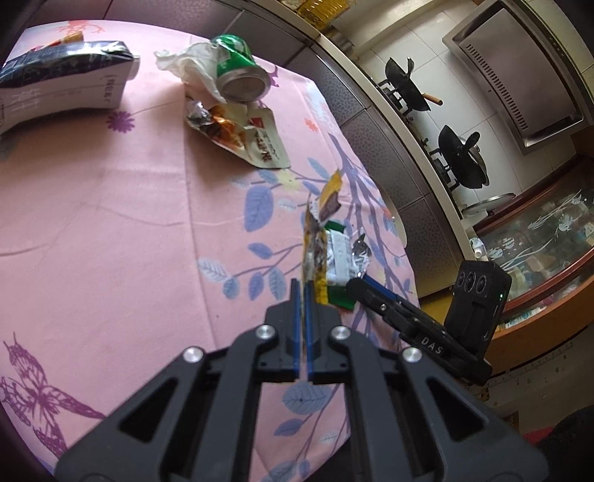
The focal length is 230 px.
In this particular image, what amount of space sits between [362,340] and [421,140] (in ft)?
2.973

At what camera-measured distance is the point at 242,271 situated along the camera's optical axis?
0.516 ft

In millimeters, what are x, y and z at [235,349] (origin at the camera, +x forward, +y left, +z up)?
(69, 22, -39)

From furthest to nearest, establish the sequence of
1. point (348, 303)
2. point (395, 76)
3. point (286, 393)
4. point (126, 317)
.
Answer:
point (395, 76) > point (348, 303) > point (286, 393) > point (126, 317)

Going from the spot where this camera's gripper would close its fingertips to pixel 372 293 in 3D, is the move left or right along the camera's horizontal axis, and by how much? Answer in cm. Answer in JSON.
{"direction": "right", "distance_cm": 6.5}

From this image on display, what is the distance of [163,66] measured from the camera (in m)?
0.132

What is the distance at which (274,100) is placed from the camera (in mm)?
310

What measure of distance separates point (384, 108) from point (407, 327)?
0.757m

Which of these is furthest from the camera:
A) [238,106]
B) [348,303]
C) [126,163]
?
[348,303]

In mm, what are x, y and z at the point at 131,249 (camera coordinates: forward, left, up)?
(105, 97, -8)

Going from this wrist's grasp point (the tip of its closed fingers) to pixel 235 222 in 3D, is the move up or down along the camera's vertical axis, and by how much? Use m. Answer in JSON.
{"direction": "up", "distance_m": 0.044}

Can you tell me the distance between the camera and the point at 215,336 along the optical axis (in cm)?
12.3

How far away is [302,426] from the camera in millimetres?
132

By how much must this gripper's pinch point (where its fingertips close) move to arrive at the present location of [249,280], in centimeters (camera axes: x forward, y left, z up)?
(2.7, 3.6, 0.3)

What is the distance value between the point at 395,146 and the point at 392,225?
465mm

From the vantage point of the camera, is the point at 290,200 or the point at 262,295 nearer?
the point at 262,295

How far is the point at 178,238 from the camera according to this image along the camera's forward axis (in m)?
0.131

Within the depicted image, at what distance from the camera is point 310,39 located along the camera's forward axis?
670 mm

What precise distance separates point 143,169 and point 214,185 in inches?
2.30

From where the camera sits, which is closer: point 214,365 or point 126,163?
point 214,365

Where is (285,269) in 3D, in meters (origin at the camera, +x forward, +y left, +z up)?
(0.187, 0.012, -0.028)

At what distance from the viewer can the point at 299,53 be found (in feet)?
2.407

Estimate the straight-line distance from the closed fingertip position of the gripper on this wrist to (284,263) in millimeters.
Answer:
61

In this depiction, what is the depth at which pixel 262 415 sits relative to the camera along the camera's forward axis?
0.118 meters

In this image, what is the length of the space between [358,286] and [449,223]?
27.32 inches
